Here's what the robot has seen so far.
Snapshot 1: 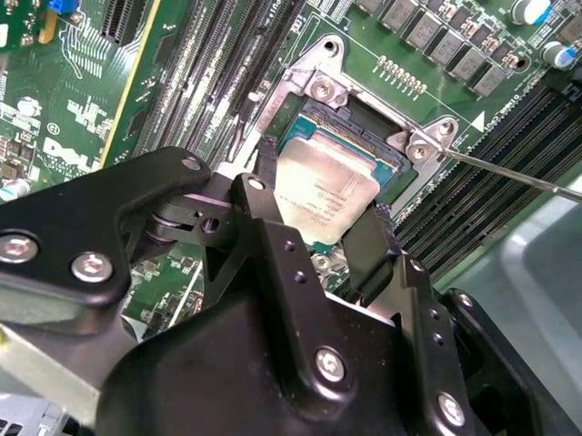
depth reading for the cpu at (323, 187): 0.145 meters
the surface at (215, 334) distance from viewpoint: 0.064 meters
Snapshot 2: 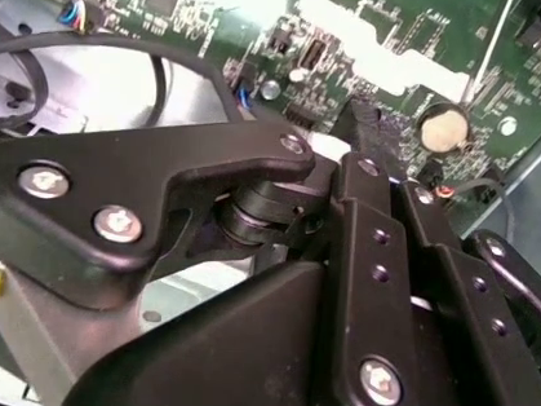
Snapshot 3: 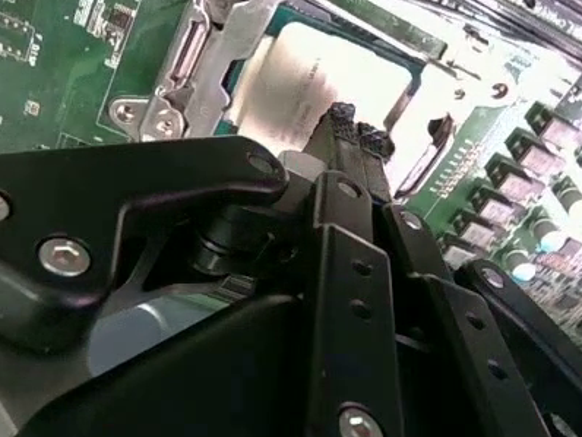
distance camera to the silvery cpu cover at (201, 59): 0.155 meters
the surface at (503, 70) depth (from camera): 0.161 meters
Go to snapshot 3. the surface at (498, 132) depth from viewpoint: 0.173 meters
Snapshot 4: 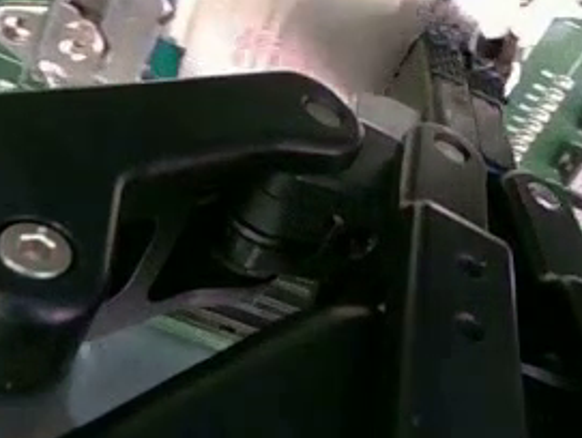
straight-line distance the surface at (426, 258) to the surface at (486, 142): 0.047 meters
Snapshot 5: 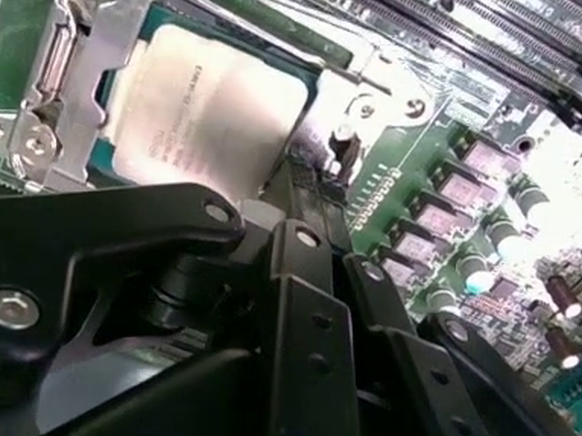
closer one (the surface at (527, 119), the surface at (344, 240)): The surface at (344, 240)
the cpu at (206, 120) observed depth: 0.147 meters
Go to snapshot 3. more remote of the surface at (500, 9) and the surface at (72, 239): The surface at (500, 9)
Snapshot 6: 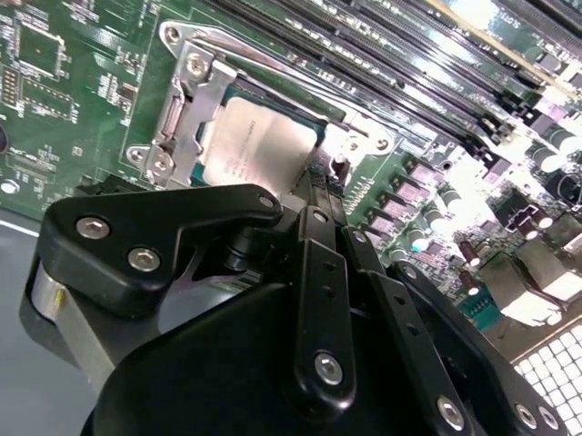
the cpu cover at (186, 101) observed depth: 0.143 meters
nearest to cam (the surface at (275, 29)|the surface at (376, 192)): The surface at (275, 29)
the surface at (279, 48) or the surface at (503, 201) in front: The surface at (279, 48)
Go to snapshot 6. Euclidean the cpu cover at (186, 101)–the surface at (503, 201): 0.151 meters
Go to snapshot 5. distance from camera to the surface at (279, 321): 0.087 meters
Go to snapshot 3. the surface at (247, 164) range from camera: 0.110 meters
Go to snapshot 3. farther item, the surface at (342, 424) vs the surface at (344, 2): The surface at (344, 2)
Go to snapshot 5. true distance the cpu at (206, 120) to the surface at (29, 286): 0.082 meters
